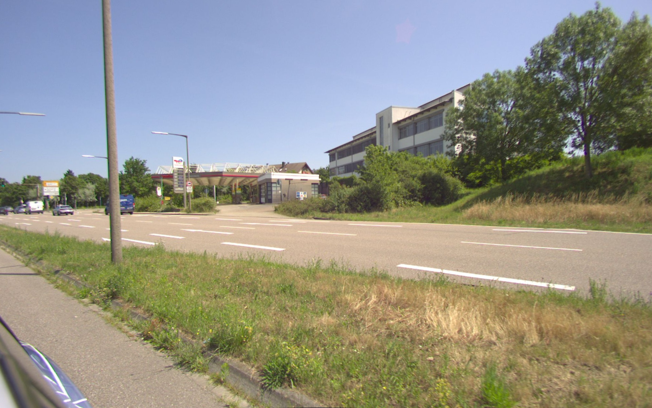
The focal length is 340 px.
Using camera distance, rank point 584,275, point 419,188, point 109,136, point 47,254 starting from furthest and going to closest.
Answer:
point 419,188 → point 47,254 → point 109,136 → point 584,275

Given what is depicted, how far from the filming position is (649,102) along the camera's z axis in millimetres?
16808

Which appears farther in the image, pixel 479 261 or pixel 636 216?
pixel 636 216

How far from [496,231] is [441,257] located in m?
5.88

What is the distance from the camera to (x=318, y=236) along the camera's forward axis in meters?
13.4

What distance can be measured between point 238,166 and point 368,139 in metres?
28.7

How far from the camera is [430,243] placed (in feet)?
33.5

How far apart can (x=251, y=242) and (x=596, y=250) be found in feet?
33.1

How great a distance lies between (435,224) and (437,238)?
5.65m

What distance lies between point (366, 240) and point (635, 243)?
724cm

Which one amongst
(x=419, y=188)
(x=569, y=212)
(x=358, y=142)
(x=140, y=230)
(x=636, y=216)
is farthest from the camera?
(x=358, y=142)

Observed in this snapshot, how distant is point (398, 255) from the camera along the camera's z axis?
8.59m

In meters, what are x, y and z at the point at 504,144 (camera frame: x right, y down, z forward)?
(15.59, -4.80, 28.80)

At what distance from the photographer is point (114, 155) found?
739 cm

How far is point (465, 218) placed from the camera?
57.4 ft

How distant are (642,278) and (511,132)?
25.8m

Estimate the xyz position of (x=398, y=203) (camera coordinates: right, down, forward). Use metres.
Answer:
(6.28, 0.04, 27.51)

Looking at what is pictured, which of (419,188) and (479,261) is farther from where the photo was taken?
(419,188)

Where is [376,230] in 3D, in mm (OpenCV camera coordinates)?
(2441, 1158, 14948)

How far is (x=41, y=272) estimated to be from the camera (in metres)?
7.81

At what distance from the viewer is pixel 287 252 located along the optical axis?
31.8 feet

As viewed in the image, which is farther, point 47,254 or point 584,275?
point 47,254

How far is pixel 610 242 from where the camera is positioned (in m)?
9.12
